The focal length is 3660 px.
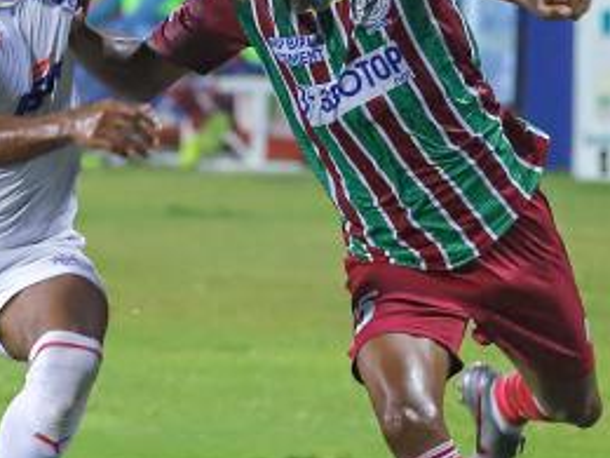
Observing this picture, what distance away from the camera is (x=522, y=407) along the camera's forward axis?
938 cm

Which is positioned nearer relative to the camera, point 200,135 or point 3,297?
point 3,297

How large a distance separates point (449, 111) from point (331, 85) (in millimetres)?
277

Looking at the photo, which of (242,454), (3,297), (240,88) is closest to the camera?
(3,297)

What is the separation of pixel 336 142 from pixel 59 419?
2.86 ft

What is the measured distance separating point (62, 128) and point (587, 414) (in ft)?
6.85

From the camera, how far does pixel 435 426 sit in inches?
305

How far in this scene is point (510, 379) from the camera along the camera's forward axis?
9.49 meters

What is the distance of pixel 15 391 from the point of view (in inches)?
538

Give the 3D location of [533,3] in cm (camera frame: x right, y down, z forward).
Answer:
(46, -45, 731)

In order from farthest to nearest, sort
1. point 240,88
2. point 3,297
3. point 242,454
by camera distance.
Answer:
1. point 240,88
2. point 242,454
3. point 3,297

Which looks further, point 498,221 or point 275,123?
point 275,123

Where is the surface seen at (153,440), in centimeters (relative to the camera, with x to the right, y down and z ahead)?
(-52, 72, 1245)

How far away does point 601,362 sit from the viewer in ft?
48.1

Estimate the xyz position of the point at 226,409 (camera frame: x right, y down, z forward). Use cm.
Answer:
(-28, 65, 1323)

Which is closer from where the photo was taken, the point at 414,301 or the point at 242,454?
the point at 414,301

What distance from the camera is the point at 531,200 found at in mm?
8290

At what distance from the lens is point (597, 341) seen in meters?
15.4

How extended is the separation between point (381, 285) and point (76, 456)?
159 inches

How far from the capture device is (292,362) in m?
14.6

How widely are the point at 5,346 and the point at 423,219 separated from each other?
966 millimetres

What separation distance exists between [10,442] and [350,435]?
4776mm

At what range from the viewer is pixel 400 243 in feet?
26.7
